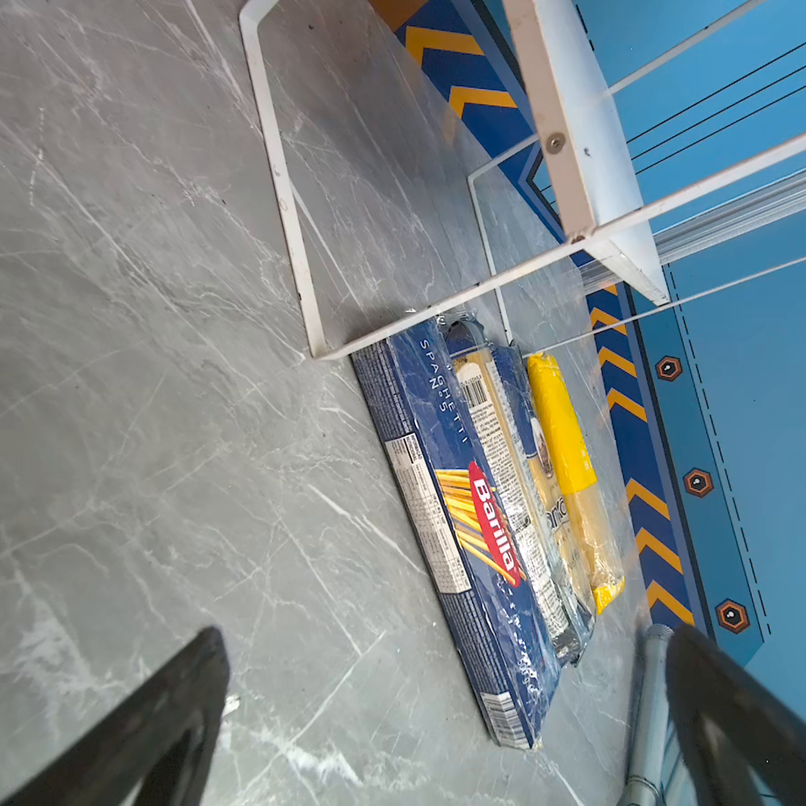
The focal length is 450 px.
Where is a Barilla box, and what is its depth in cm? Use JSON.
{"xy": [427, 434], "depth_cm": 27.5}
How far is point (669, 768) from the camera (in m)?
0.499
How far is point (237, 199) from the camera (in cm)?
24.0
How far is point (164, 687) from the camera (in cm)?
7.5
